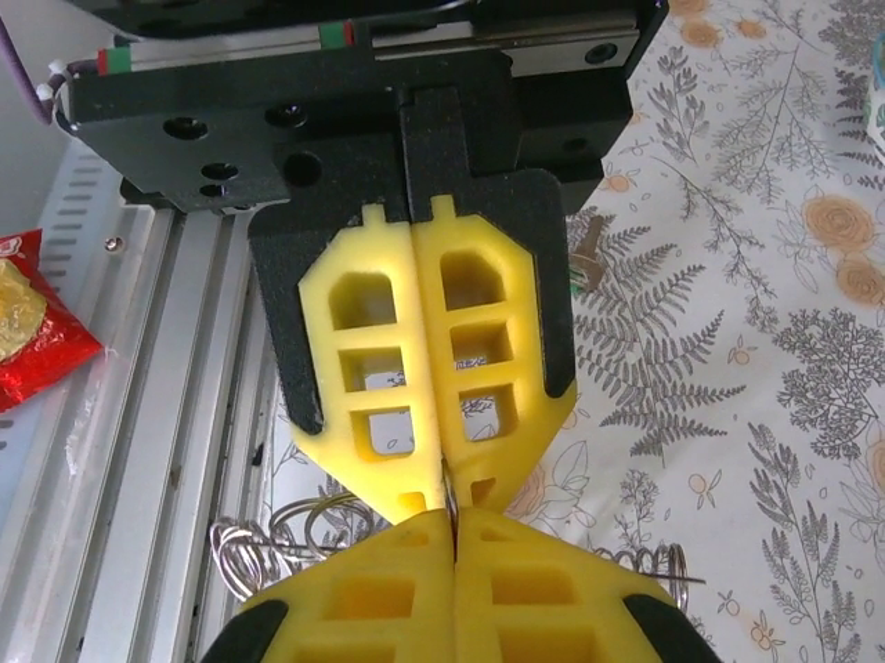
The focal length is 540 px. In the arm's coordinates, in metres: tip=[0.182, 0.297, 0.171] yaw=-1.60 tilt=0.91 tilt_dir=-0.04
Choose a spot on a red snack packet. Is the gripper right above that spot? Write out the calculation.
Red snack packet: at (44, 341)
Spot straight below the gripper: (444, 577)
Offset right in the picture ≈ -0.195 m
Offset up in the picture ≈ 0.106 m
Picture right, in the arm's axes = (cos(yaw), sin(yaw)) = (cos(-1.60), sin(-1.60)) = (-0.029, -1.000)
Picture up, in the arm's axes = (-sin(yaw), cos(yaw)) = (1.000, -0.029)
Move = offset right · picture right + offset up · picture up = -0.195 · (-0.029, -1.000) + 0.106 · (1.000, -0.029) = (0.112, 0.192) m
Goal = tip + move = (0.182, 0.297) + (0.112, 0.192) = (0.294, 0.489) m
Length of the move = √(0.112² + 0.192²) = 0.222 m
Lined up (within 0.02 m)? 0.222 ≥ 0.02, so no
